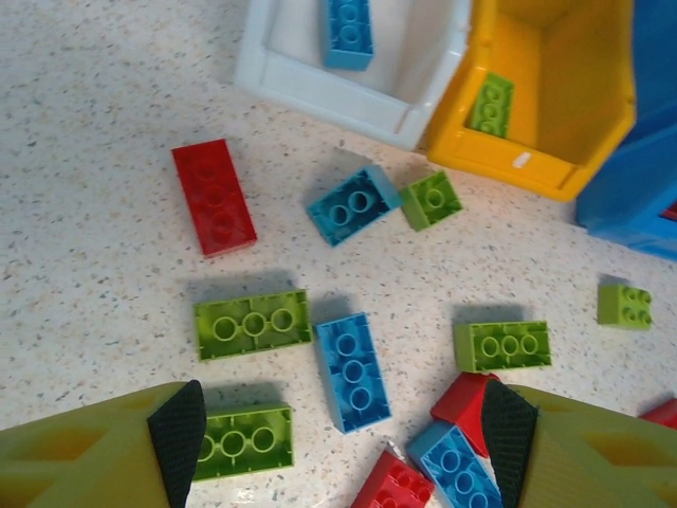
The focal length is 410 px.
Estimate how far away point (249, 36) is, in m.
0.225
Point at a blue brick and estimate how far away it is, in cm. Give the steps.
Location: (346, 355)
Opposite edges: (337, 321), (364, 426)
Size in pixels = √((364 − 337)² + (426 − 321)²) = 108 px
Physical size ≈ 6.2 cm
Distance from the camera = focal length × physical size ÷ size in pixels = 410 × 6.2 ÷ 108 = 23.5 cm
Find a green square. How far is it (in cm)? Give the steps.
Location: (624, 307)
Opposite edges: (625, 285), (625, 328)
Size in pixels = 328 − 285 = 43 px
Physical size ≈ 3.3 cm
Distance from the camera = focal length × physical size ÷ size in pixels = 410 × 3.3 ÷ 43 = 31.5 cm
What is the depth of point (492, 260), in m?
0.309
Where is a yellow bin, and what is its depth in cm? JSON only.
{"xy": [563, 50], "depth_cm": 32.7}
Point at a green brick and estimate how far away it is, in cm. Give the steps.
Location: (488, 346)
Opposite edges: (500, 322), (503, 368)
Size in pixels = √((503 − 500)² + (368 − 322)²) = 46 px
Physical size ≈ 3.0 cm
Distance from the camera = focal length × physical size ÷ size in pixels = 410 × 3.0 ÷ 46 = 26.7 cm
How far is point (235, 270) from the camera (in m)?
0.252
